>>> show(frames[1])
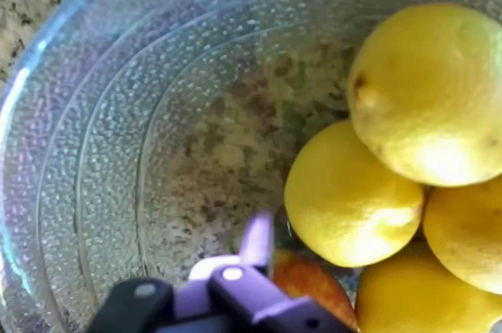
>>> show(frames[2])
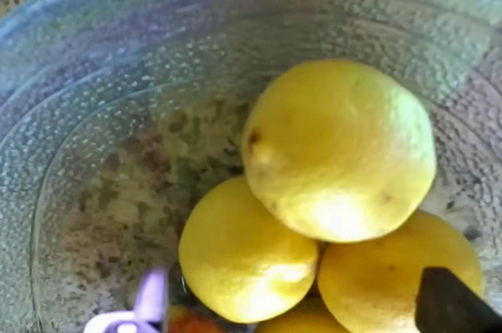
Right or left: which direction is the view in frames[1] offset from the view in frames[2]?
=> left
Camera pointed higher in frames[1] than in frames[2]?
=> no
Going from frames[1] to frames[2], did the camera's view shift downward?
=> no
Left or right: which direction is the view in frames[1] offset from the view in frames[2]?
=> left
